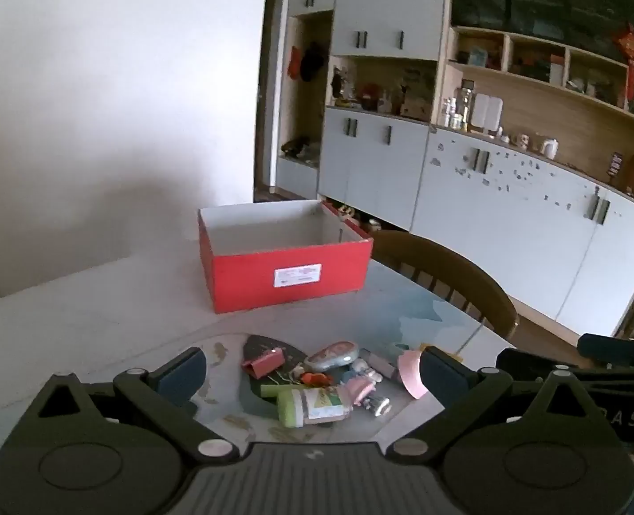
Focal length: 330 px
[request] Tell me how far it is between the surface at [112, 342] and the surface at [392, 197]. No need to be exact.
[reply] 2.17 m
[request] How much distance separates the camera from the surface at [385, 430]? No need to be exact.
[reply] 0.35 m
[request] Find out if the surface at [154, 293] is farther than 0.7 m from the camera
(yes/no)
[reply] no
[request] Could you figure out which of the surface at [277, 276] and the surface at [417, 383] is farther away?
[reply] the surface at [277, 276]
